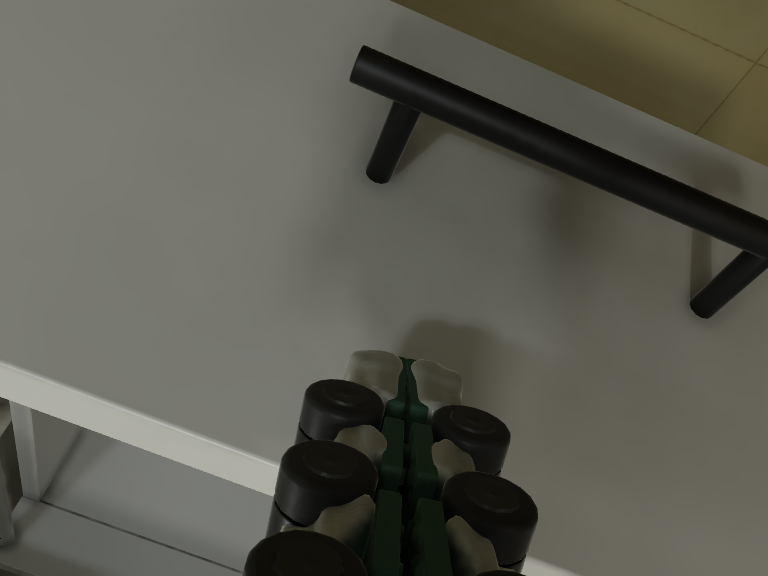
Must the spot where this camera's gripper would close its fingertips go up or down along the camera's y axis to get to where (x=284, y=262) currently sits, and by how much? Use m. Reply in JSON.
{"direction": "up", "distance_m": 0.038}

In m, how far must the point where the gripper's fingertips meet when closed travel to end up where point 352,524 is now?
0.049

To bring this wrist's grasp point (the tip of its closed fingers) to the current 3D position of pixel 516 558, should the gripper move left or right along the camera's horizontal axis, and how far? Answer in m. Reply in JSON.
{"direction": "right", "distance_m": 0.017}

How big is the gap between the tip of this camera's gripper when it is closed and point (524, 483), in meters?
0.067

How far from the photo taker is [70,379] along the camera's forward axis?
0.175 meters

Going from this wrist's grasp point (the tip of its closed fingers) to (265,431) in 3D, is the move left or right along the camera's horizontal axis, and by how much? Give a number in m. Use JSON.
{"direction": "left", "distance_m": 0.032}

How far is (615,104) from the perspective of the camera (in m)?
0.337

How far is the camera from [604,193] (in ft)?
0.957

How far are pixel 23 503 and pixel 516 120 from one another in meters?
0.426

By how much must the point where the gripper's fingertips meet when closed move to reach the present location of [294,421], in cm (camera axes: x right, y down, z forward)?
(-2.5, 0.4, 4.1)

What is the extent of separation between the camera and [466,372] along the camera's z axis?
21.5 cm

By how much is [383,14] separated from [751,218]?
0.580 ft

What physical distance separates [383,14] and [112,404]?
0.218m

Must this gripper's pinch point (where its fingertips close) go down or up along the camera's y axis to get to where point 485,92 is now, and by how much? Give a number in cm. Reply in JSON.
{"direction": "up", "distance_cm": 11.3}

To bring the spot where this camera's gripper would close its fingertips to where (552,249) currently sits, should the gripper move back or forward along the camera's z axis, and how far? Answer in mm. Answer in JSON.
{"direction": "forward", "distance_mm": 114}

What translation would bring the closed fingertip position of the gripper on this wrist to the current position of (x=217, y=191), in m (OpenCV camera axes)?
(-0.054, -0.060, 0.080)

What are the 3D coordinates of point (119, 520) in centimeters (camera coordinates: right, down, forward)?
(-17.9, 15.8, 49.3)

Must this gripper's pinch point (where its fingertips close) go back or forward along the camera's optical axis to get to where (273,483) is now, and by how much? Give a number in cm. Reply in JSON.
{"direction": "forward", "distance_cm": 3.8}

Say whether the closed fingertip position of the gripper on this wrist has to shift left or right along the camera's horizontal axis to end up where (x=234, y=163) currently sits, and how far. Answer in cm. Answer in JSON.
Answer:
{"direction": "left", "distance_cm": 5.1}

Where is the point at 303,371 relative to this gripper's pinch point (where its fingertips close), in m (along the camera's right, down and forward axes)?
(-0.024, -0.008, 0.050)
